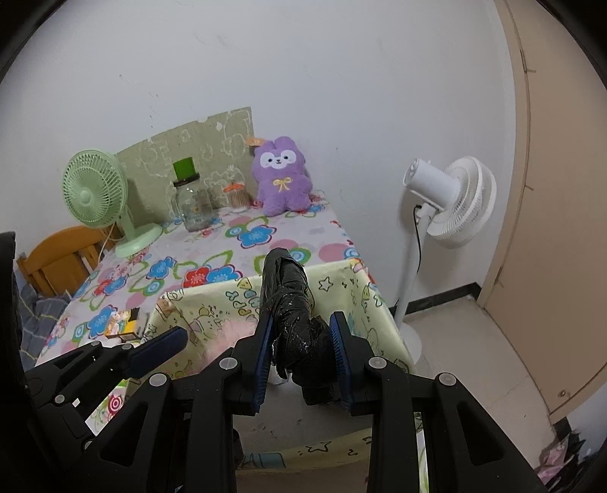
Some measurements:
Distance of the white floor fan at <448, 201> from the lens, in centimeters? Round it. 54cm.
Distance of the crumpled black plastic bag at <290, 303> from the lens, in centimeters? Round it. 11cm.
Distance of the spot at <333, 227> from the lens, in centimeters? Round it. 47cm.
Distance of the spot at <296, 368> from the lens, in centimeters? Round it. 9cm.
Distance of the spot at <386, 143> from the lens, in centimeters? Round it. 62cm.
